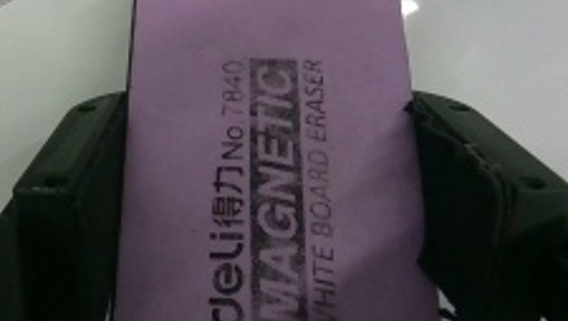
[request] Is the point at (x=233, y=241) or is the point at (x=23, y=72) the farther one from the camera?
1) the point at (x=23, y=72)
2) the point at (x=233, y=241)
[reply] 1
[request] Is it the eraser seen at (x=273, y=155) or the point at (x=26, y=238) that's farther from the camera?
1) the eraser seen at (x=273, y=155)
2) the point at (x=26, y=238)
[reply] 1
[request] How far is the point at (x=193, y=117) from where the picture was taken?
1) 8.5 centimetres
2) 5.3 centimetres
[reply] 1
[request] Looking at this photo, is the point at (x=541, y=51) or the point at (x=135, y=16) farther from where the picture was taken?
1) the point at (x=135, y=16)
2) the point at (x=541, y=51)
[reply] 2
